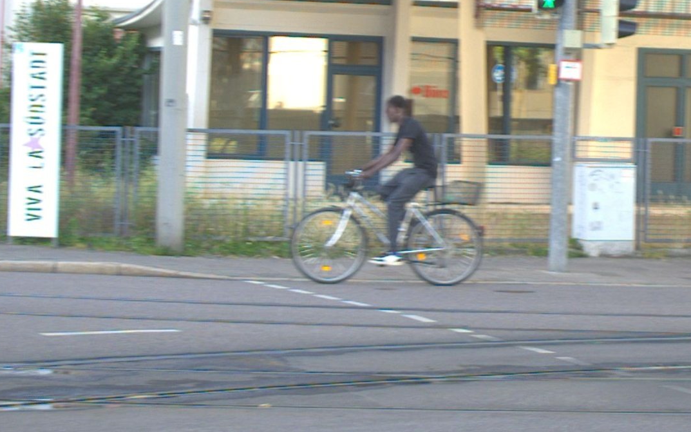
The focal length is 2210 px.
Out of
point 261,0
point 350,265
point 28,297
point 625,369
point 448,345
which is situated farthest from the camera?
point 261,0

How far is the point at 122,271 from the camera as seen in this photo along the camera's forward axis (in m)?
21.0

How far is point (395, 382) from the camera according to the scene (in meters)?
12.6

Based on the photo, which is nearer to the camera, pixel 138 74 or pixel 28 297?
pixel 28 297

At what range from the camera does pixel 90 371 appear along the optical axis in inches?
503

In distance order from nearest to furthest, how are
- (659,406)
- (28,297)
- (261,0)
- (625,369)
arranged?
(659,406) < (625,369) < (28,297) < (261,0)

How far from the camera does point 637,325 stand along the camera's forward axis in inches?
651

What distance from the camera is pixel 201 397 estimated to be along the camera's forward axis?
1169 centimetres

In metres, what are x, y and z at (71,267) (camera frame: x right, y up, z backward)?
(-2.60, -0.49, -20.99)

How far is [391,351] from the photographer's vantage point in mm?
14077

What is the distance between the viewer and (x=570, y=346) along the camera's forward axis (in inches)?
582

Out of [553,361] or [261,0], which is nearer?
[553,361]

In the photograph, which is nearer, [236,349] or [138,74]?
[236,349]

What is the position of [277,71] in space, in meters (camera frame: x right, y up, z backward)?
(-1.08, 2.30, -35.30)

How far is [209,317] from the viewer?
16.1 metres

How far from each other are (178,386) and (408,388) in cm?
129

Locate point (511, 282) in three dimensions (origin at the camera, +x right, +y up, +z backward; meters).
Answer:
(1.57, -0.63, -20.97)

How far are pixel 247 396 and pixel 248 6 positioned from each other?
23670 mm

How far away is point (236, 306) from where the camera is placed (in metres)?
17.0

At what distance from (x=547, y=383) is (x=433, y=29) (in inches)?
930

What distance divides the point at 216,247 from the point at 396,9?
13.3 m

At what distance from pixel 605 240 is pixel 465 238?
14.4 ft

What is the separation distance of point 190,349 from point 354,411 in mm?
2580
